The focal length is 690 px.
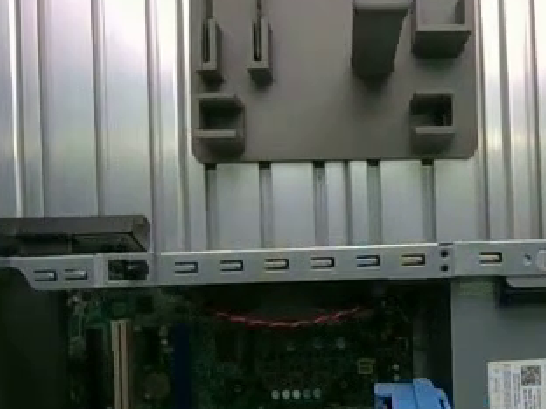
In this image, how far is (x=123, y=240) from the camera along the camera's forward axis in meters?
0.37

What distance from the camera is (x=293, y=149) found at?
513 millimetres

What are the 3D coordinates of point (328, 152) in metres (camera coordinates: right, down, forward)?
(0.041, -0.037, 0.511)

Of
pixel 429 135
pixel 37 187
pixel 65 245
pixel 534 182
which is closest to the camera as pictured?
pixel 65 245

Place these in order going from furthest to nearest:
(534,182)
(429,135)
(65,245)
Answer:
(534,182) → (429,135) → (65,245)

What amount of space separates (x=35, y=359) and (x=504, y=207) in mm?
334

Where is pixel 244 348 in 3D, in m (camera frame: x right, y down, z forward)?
(-0.020, 0.102, 0.491)

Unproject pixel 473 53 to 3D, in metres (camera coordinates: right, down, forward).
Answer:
(0.148, -0.112, 0.509)

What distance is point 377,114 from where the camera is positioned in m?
0.51

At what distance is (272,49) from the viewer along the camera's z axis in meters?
0.52

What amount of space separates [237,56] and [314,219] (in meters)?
0.13

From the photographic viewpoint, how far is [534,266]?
0.32 m

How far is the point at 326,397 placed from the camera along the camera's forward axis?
1.574 ft

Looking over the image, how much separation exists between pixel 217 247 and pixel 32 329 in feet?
0.46

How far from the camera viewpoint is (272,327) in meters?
0.49

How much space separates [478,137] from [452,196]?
4.8cm

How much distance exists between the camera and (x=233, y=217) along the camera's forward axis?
520 mm

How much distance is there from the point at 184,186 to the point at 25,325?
15.9 cm

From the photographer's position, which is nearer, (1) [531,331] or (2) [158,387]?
(1) [531,331]

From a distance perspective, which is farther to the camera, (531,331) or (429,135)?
(429,135)

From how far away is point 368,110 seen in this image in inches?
20.08

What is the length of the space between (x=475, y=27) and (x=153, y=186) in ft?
0.87

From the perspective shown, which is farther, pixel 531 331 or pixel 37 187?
pixel 37 187
